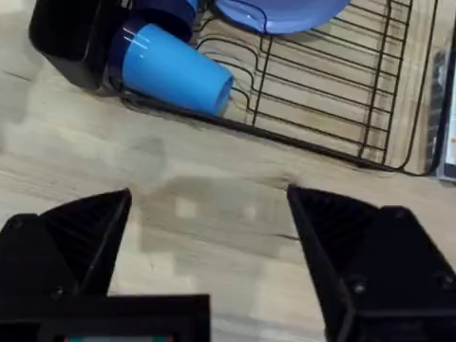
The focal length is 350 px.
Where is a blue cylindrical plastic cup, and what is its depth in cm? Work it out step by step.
Pixel: (159, 66)
Edges: (112, 41), (227, 99)
Apparent size = √((227 - 112)² + (99 - 41)²) = 129 px
True size ≈ 13.2 cm
Depth = focal length · true size / apparent size = 350 · 13.2 / 129 = 35.8 cm
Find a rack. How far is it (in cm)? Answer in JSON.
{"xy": [330, 96], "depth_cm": 48.2}
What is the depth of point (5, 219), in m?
0.414
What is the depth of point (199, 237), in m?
0.442
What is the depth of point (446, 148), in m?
0.461
